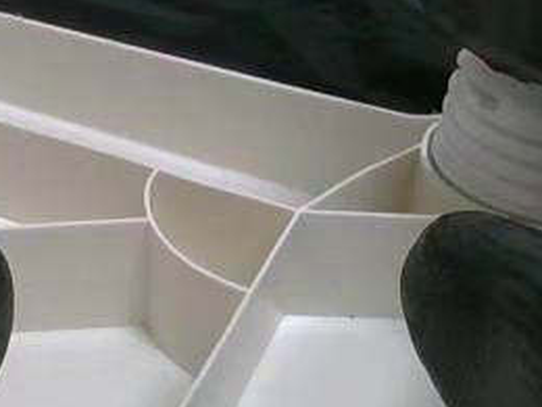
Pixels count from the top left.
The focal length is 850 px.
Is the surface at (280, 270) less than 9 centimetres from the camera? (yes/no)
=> No.
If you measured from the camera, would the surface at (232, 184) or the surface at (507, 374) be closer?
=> The surface at (507, 374).
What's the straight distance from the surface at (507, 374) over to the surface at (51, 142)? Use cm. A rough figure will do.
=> 16 centimetres.
